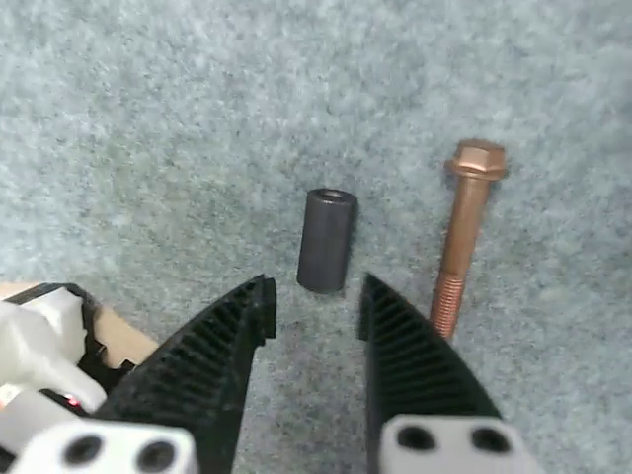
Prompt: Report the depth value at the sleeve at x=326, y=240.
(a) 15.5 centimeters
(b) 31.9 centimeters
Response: a

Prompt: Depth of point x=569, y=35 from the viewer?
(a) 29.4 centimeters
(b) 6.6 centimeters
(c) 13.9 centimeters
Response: c

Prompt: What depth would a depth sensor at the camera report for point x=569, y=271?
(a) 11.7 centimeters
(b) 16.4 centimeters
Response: b

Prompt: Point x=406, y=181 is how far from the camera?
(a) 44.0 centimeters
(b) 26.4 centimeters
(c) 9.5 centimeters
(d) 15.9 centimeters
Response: d

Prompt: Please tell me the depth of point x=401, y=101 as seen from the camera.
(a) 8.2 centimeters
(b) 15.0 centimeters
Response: b

